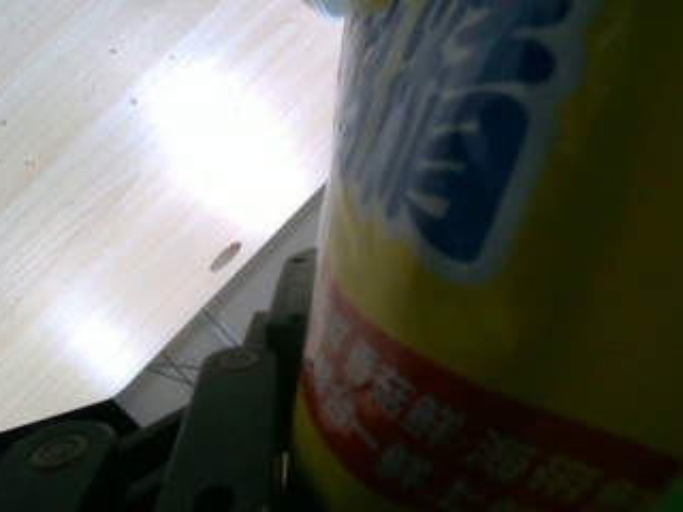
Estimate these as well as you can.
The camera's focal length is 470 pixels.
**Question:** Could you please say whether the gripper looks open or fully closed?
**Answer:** Not fully closed

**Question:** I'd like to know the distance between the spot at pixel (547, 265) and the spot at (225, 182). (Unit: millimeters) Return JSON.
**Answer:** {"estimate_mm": 438}

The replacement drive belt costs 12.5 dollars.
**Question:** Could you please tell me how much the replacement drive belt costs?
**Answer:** 12.5 dollars

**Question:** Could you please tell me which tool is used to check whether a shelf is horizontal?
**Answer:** A spirit level

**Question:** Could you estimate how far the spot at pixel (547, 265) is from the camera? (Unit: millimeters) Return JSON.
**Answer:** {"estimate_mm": 51}

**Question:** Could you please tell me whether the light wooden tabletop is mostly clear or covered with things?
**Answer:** The visible part of the tabletop is mostly clear.

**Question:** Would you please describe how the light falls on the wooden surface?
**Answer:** Bright, glaring reflections

